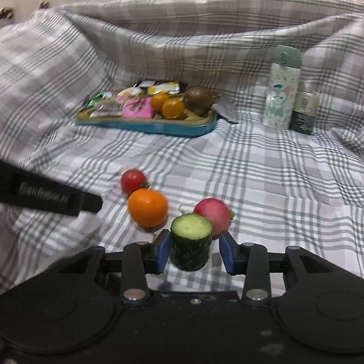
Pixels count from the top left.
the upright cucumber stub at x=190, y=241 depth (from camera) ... 132 millimetres
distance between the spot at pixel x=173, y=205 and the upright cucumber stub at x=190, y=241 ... 106 millimetres
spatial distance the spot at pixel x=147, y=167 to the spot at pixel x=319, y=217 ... 232 millimetres
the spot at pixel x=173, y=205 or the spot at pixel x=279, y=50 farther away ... The spot at pixel x=279, y=50
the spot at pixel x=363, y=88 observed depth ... 293 millimetres
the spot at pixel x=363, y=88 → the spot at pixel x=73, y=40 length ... 737 millimetres
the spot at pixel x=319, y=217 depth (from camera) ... 206 millimetres
